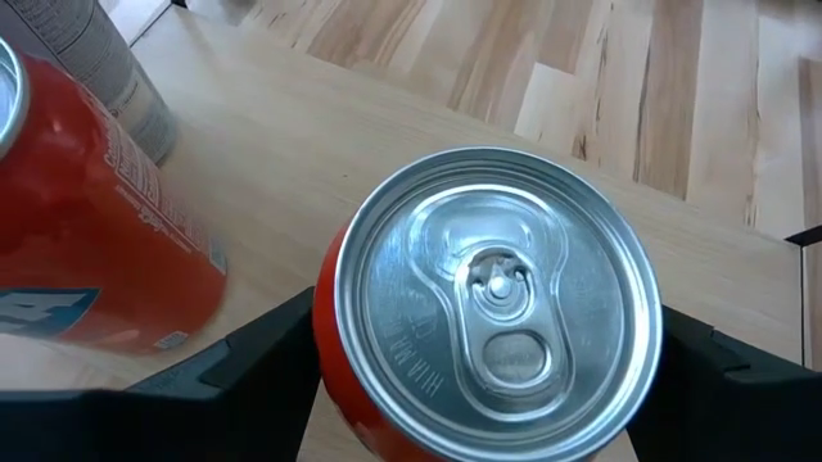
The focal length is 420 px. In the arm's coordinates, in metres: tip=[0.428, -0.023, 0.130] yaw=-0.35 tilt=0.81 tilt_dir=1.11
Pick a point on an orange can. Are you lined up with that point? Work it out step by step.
Orange can: at (487, 308)
Going straight down, the gripper lands at: (452, 306)
Offset right in the picture ~ 0.001 m
Offset up in the picture ~ -0.010 m
Picture right, in the arm's axes = (cos(yaw), sin(yaw)) = (cos(-0.35), sin(-0.35)) = (0.939, -0.343)
Picture up, in the arm's axes = (-sin(yaw), cos(yaw)) = (0.343, 0.939)
Move = offset right * picture right + offset up * picture up = 0.001 * (0.939, -0.343) + (-0.010) * (0.343, 0.939) = (-0.002, -0.010) m
Goal = tip + move = (0.428, -0.023) + (-0.002, -0.010) = (0.426, -0.033) m
Length of the move = sqrt((-0.002)**2 + (-0.010)**2) = 0.010 m
Lined up (within 0.02 m)? 0.010 < 0.02, so yes
